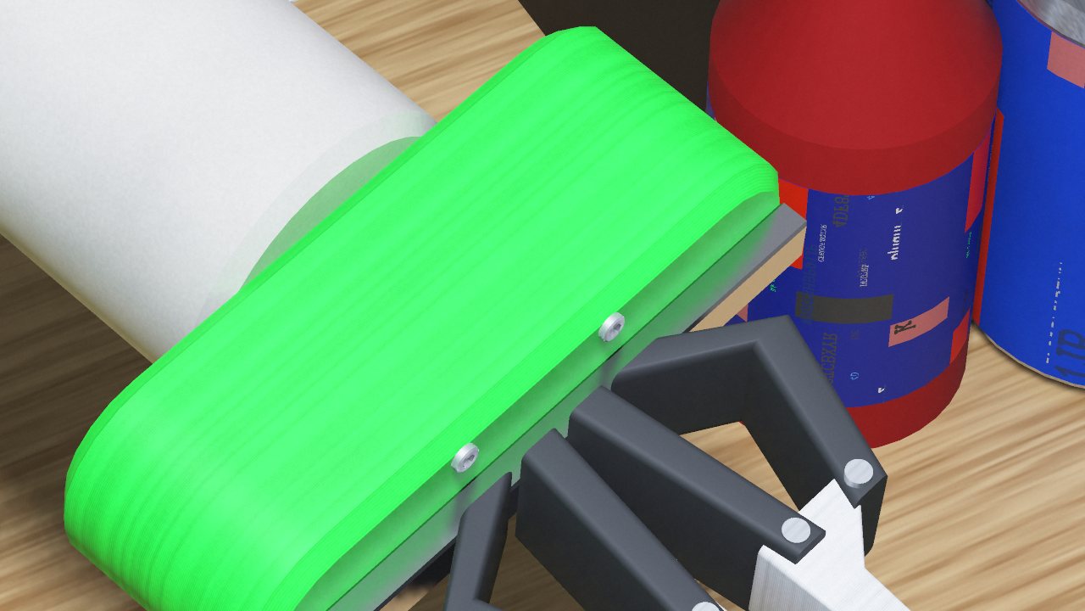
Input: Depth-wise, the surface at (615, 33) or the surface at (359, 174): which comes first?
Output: The surface at (359, 174)
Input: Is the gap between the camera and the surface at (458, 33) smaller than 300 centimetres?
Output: Yes
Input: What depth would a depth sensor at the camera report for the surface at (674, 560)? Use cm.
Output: 76.1 centimetres
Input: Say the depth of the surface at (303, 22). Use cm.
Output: 80.3 centimetres
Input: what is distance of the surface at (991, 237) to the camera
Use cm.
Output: 104.0 centimetres
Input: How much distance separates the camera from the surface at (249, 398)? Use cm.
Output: 76.4 centimetres
